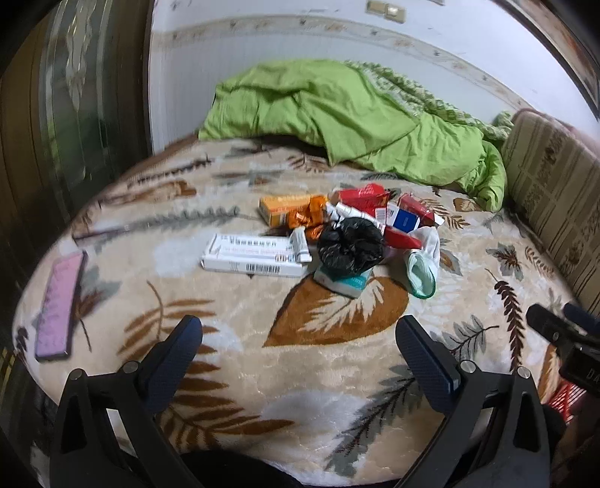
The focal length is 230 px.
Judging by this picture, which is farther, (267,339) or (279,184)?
(279,184)

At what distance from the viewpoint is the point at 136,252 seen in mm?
252

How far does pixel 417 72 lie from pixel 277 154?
2.510 ft

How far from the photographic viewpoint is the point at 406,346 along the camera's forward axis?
0.09 meters

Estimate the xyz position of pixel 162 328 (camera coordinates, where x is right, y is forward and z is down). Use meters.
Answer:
(-0.129, 0.180, 0.073)

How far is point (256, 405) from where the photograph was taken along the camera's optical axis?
146 millimetres

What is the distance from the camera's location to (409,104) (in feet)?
1.91

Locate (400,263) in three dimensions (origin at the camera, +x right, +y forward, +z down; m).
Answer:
(0.138, 0.294, 0.018)

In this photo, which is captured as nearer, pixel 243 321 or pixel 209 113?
pixel 243 321

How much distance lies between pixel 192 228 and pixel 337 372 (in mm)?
264

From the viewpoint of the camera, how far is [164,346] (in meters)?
0.08

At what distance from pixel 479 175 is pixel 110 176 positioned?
4.626 ft

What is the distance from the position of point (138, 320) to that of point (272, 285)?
5.83 inches

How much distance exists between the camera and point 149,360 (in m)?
0.07

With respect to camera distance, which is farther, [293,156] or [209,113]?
[209,113]

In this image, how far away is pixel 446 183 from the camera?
61.4cm

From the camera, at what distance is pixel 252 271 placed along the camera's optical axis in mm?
251
